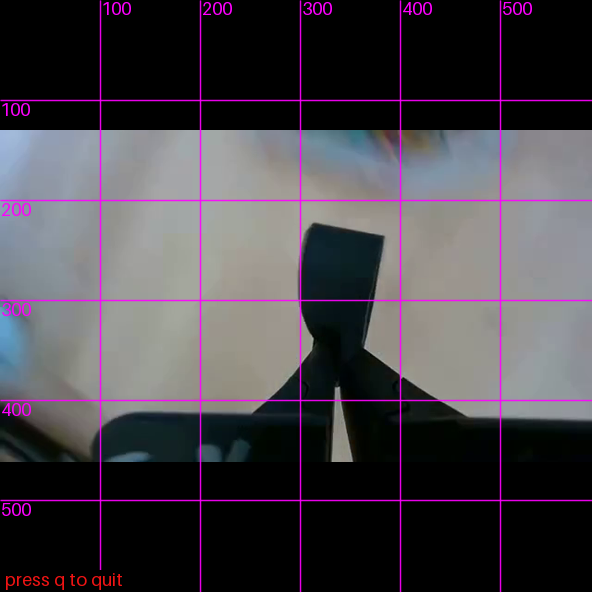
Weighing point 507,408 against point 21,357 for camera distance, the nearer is point 507,408.
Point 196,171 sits 26 centimetres from the camera.
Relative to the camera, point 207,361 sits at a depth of 27 centimetres.
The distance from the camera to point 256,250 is 25 centimetres.
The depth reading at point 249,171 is 25 centimetres.
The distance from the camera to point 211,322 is 26 centimetres.
